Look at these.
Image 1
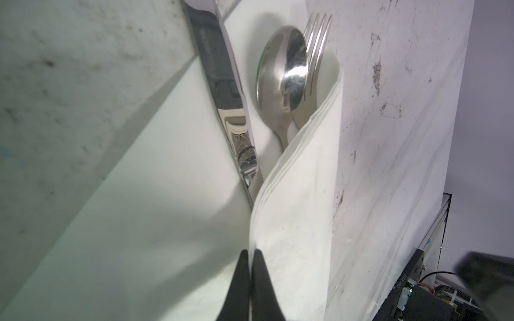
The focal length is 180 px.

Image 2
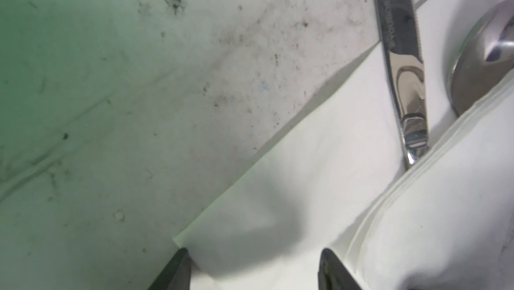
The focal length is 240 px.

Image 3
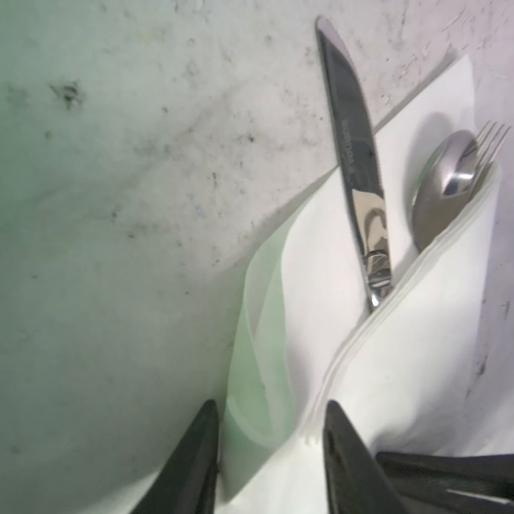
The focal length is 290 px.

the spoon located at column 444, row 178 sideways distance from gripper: 76 millimeters right
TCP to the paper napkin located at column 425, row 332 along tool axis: 39 millimeters
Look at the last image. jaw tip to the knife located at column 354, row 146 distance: 95 millimeters
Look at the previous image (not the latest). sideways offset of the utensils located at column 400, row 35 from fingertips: 64 millimeters right
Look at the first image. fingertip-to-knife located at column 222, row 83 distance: 84 millimeters
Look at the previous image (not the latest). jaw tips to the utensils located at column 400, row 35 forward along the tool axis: 49 millimeters
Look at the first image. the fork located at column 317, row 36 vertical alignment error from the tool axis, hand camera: 100 millimeters up
